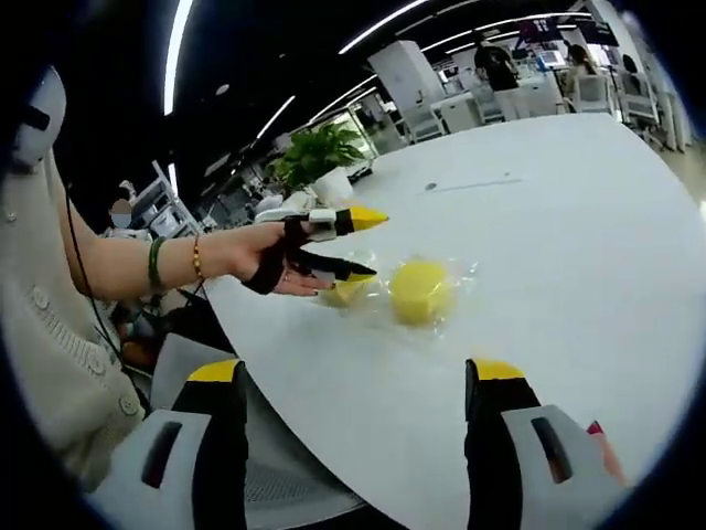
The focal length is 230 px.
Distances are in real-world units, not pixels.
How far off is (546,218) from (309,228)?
1.182ft

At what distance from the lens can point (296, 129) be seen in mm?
4950

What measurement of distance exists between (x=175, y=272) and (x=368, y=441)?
29.9 cm

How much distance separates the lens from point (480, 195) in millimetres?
417

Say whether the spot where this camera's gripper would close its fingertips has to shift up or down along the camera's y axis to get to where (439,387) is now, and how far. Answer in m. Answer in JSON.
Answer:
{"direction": "down", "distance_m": 0.072}

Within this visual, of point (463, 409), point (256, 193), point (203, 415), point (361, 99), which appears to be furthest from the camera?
point (256, 193)

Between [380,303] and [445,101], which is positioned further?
[445,101]

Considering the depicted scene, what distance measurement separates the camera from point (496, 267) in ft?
0.889

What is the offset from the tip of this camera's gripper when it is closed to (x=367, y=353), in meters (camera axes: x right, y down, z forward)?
(0.006, 0.065, 0.158)

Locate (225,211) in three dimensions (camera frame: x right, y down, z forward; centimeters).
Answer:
(-329.5, -126.7, 519.1)

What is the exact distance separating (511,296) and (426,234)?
0.221 meters

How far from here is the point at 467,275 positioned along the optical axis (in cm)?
29.4

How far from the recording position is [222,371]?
3.39 inches

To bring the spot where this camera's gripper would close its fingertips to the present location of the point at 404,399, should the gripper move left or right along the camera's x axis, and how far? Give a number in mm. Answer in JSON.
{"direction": "right", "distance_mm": 41}

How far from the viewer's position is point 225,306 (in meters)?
0.745

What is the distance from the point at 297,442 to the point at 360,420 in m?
0.109

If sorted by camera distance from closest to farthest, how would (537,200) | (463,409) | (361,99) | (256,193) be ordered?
(463,409)
(537,200)
(361,99)
(256,193)

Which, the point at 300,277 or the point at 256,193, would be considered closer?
the point at 300,277

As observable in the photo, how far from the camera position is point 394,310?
321mm

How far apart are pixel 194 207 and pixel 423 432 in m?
6.361

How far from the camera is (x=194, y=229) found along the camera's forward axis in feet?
6.273

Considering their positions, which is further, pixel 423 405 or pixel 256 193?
pixel 256 193

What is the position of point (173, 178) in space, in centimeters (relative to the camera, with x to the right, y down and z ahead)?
(-385.6, -176.3, 360.5)

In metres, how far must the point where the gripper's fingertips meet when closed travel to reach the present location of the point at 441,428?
0.127

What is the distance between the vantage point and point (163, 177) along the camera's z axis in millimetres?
1619

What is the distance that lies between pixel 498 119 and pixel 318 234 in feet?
10.258

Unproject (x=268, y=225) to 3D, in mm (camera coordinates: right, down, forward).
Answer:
(-109, -45, 278)
